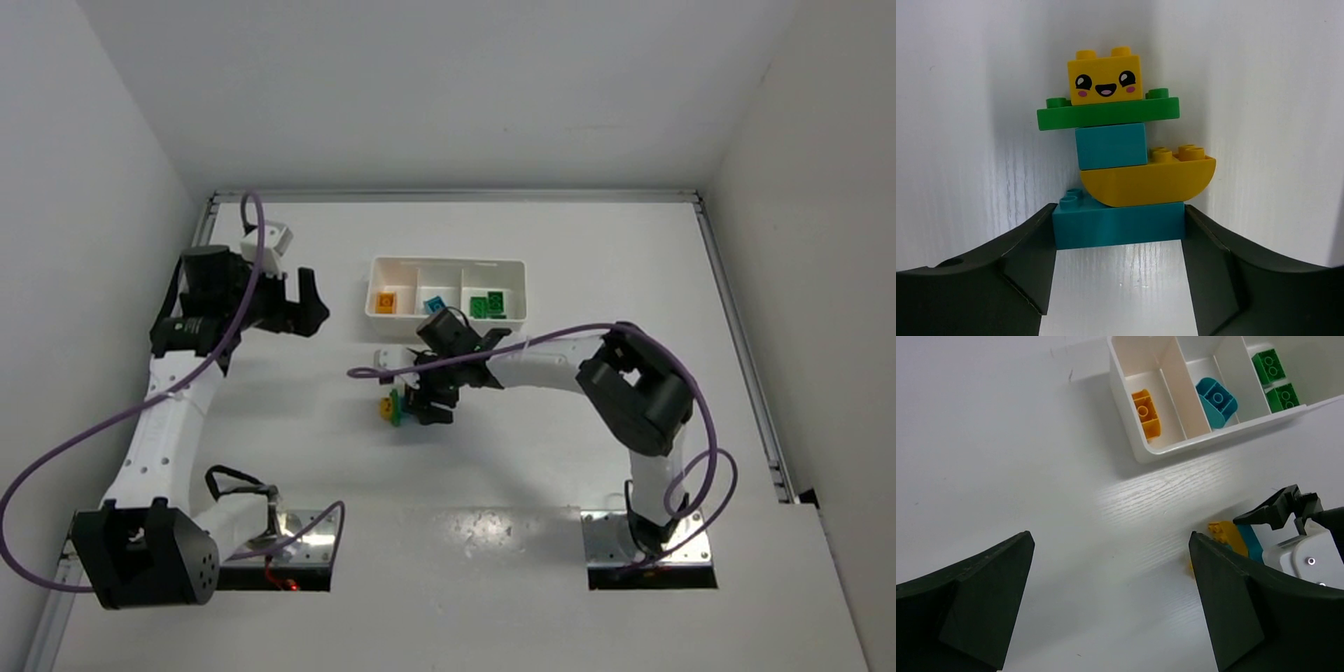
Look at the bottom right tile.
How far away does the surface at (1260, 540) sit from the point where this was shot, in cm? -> It's 38.6 centimeters away.
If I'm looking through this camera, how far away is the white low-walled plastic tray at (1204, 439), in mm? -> Its depth is about 288 millimeters.
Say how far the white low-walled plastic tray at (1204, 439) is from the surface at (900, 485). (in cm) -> About 35.2 centimeters.
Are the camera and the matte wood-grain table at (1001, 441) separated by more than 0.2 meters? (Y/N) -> Y
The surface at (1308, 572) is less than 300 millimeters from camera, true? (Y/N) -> Y
